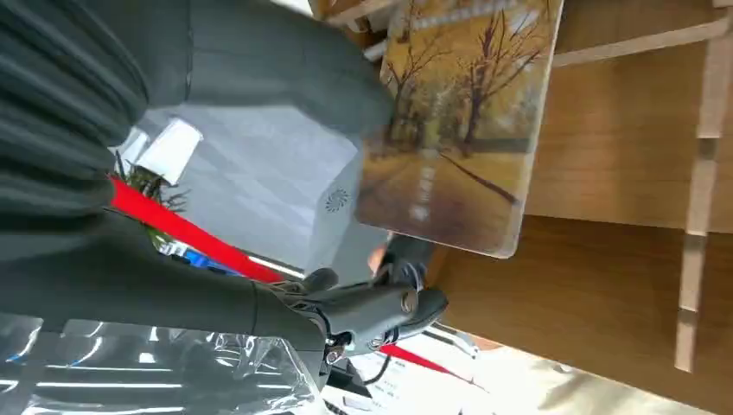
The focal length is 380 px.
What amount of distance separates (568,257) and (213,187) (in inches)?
134.69

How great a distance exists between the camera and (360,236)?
120.0cm

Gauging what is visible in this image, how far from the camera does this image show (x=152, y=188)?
260.5 centimetres

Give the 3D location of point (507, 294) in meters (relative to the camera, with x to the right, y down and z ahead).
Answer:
(0.063, 0.038, 0.167)

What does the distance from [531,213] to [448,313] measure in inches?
2.43

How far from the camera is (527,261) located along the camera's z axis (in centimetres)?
17.0

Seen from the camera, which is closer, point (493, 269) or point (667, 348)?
point (667, 348)

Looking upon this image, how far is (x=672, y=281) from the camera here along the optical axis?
13.7cm

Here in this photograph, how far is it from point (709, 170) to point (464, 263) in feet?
0.368

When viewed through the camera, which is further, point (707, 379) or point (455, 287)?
point (455, 287)

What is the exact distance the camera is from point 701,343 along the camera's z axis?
123 millimetres

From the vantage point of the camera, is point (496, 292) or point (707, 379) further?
point (496, 292)

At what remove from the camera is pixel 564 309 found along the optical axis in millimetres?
151

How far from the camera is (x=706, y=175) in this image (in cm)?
8.4

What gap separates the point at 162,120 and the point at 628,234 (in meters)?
3.102

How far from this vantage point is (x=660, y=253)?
14.4 cm

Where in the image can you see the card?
(458, 130)

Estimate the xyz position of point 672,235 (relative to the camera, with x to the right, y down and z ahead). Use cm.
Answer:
(12.0, 1.0, 14.5)
